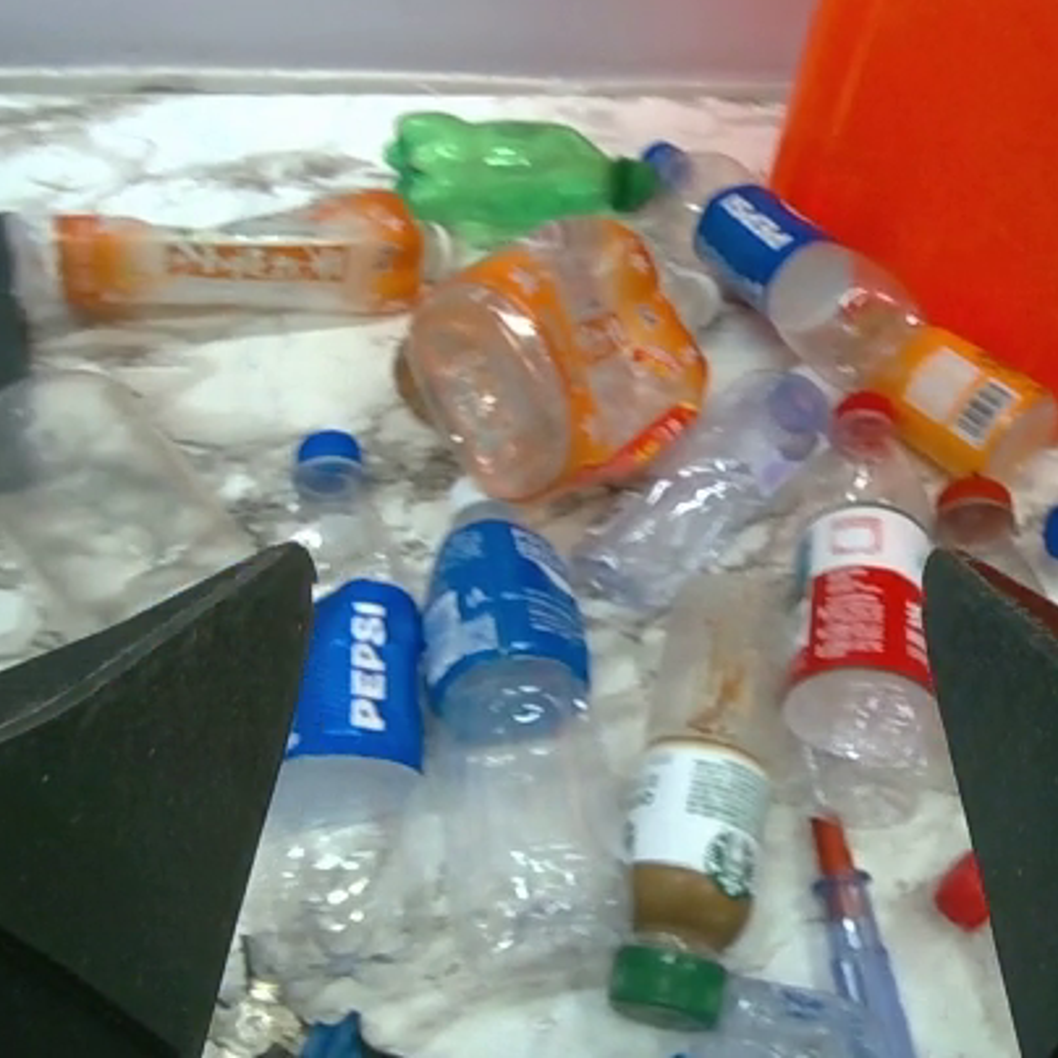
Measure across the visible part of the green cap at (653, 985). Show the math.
True size ≈ 3.9 cm
Endpoints: (610, 977), (723, 1000)
Size in the image = √((723 - 610)² + (1000 - 977)²) = 115 px
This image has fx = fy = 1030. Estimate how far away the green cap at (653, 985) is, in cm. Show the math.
Depth = focal length · true size / size in the image = 1030 · 3.9 / 115 = 34.9 cm
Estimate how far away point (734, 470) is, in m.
0.491
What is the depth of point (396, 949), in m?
0.371
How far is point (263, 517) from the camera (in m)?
0.467
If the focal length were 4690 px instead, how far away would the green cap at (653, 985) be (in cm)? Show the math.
Depth = focal length · true size / size in the image = 4690 · 3.9 / 115 = 159.1 cm
